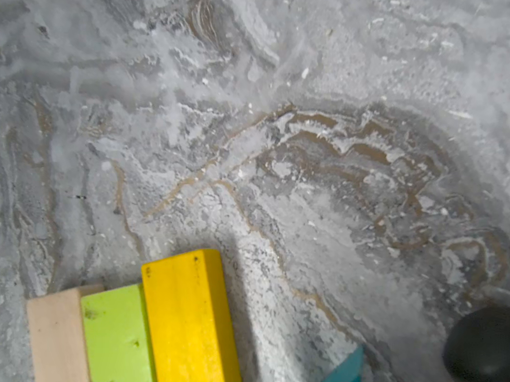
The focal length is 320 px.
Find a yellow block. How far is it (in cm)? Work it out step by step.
Position in the image: (182, 279)
Opposite edges: (152, 345), (232, 332)
Span in the image = sqrt((232 - 152)^2 + (345 - 332)^2) = 81 px
Physical span: about 3.1 cm
Depth = focal length * physical span / span in the image = 320 * 3.1 / 81 = 12.2 cm
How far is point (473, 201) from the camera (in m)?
0.112
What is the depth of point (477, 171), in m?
0.112
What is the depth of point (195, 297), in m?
0.120
